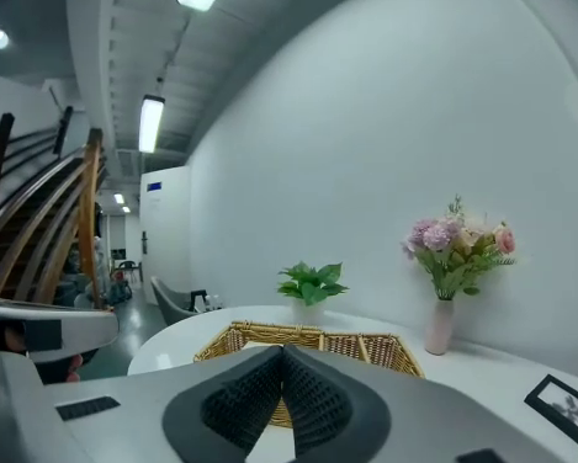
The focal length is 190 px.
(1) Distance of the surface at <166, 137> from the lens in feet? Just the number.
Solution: 8.8
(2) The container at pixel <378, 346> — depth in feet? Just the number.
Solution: 0.9
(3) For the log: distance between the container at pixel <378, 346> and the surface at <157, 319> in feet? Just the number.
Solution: 9.8
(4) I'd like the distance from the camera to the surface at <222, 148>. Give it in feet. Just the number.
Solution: 5.3
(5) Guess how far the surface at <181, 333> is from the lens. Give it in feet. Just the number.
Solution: 1.4
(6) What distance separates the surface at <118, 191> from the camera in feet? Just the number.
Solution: 10.8
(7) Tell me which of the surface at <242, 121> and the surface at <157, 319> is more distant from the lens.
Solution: surface at <157, 319>
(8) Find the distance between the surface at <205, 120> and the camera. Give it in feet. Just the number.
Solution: 7.1
